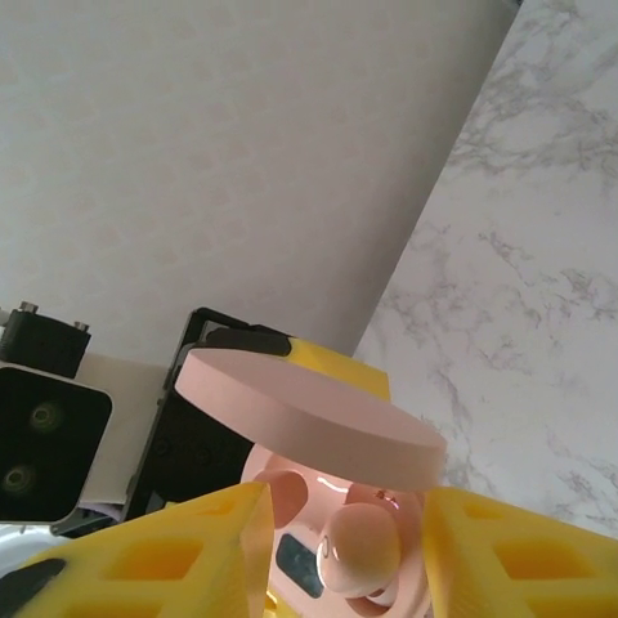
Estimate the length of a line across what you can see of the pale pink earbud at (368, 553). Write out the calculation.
Physical size ≈ 1.6 cm
Endpoints: (319, 543), (401, 561)
Apparent size = √((401 - 319)² + (561 - 543)²) = 84 px
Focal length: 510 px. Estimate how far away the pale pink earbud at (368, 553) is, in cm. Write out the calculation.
Distance from the camera = focal length × physical size / apparent size = 510 × 1.6 / 84 = 9.7 cm
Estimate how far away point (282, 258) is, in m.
0.746
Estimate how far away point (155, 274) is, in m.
0.677
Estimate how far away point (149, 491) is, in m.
0.175
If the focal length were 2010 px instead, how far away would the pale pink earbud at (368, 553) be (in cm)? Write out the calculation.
Distance from the camera = focal length × physical size / apparent size = 2010 × 1.6 / 84 = 38.3 cm
